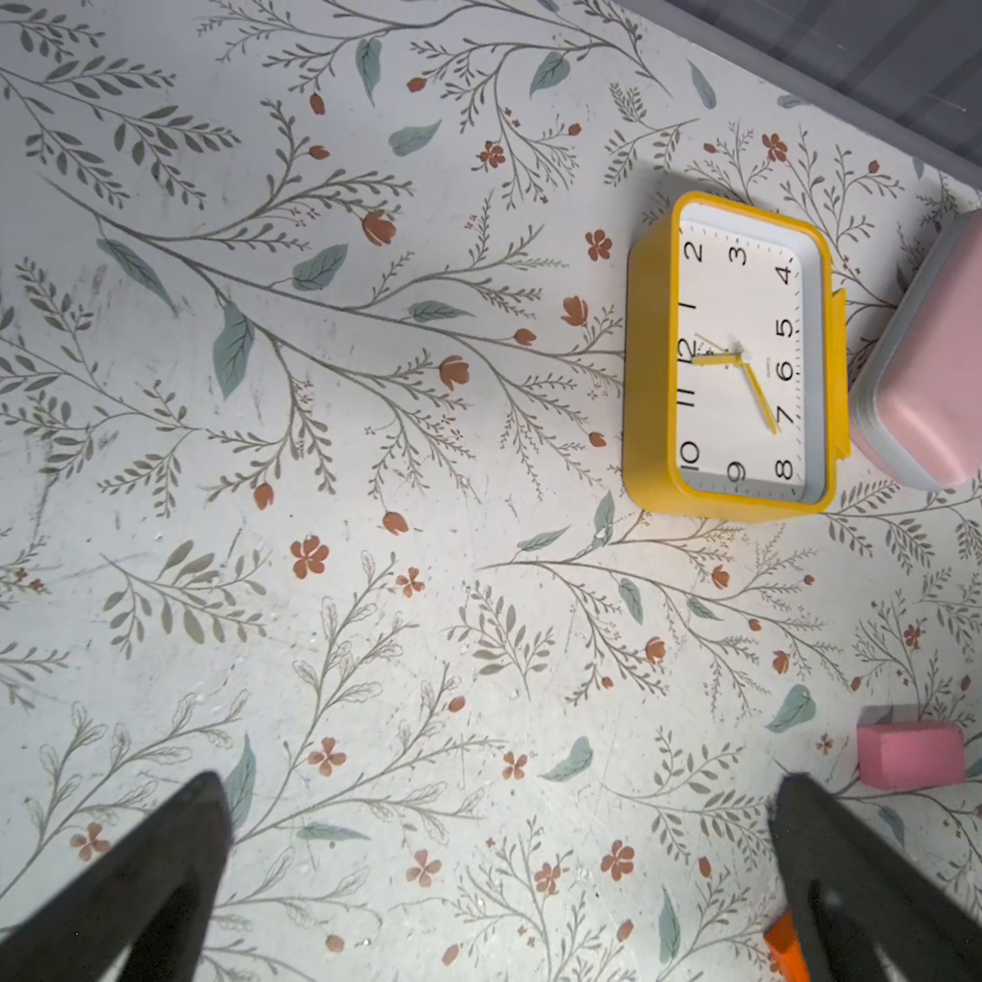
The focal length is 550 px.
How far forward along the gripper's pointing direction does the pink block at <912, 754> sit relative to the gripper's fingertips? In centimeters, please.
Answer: 14.2
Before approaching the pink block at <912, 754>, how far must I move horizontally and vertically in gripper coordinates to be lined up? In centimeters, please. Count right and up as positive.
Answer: [21.9, -16.4]
